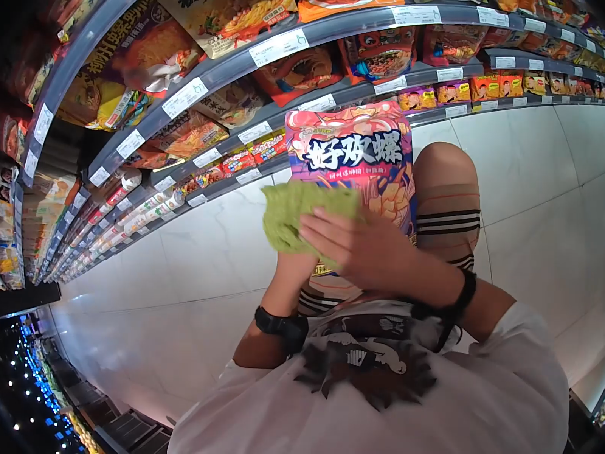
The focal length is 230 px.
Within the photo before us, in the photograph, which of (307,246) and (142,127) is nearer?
(307,246)

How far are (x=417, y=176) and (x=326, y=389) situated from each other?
14.66 inches

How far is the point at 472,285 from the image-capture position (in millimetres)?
257

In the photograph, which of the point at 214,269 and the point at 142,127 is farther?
the point at 214,269

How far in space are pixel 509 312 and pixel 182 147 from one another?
2.678ft

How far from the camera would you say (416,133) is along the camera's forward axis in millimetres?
795

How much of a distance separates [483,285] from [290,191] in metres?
0.311

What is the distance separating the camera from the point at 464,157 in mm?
353

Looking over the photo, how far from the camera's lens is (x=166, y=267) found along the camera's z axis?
1206mm

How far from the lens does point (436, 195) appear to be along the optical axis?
363mm

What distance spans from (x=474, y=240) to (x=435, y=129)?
1.994 ft

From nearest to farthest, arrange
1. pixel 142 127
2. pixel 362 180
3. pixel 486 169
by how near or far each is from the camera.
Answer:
1. pixel 362 180
2. pixel 142 127
3. pixel 486 169

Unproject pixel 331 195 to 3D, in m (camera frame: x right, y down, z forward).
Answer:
(0.036, -0.039, 0.290)

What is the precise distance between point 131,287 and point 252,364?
59.13 inches

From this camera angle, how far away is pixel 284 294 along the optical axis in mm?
341

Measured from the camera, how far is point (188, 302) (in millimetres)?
1164

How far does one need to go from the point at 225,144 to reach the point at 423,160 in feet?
1.763

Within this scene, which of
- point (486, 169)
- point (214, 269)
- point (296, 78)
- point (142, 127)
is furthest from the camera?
point (214, 269)

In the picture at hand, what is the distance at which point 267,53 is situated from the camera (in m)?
0.306

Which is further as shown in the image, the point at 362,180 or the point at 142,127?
the point at 142,127

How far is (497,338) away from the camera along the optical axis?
213mm

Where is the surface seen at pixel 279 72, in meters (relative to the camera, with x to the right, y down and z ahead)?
(-0.056, -0.353, 0.444)

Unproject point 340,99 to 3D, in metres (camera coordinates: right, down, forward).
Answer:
(0.098, -0.338, 0.541)
